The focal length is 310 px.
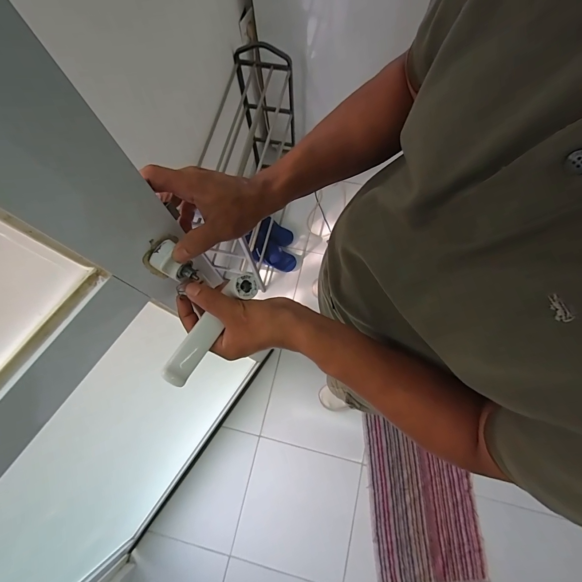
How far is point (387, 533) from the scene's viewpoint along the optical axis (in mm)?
1094

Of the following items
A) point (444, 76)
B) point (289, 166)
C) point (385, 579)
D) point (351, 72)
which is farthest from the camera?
point (351, 72)

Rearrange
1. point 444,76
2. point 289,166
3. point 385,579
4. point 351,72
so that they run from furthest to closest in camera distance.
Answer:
point 351,72
point 385,579
point 289,166
point 444,76

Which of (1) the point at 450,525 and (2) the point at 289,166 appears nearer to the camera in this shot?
(2) the point at 289,166

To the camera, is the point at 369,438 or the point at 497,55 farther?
the point at 369,438

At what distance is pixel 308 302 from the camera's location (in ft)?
4.484

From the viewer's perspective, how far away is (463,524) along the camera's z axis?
1076 mm

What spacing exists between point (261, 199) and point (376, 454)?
1149 millimetres

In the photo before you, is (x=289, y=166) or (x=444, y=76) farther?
(x=289, y=166)

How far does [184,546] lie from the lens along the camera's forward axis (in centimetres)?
111.1

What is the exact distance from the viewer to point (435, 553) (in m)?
1.064

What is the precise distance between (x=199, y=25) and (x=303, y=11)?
47.7 cm

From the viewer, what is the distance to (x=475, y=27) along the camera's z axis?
7.69 inches

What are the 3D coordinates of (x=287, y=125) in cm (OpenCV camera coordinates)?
(-1.3, -65.5, 122.8)

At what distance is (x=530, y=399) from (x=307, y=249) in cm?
125.8

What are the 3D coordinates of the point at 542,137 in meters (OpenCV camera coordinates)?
(0.132, -0.081, 0.163)

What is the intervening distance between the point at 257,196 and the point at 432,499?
1276 millimetres

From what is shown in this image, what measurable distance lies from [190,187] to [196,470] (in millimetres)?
1214

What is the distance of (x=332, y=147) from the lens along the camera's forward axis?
339 mm

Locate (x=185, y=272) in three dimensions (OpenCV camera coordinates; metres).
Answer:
(-0.107, -0.019, 0.317)

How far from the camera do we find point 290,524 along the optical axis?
1.137 metres

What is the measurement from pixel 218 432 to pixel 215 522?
0.300m

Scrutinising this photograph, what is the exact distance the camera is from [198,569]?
1.091 m
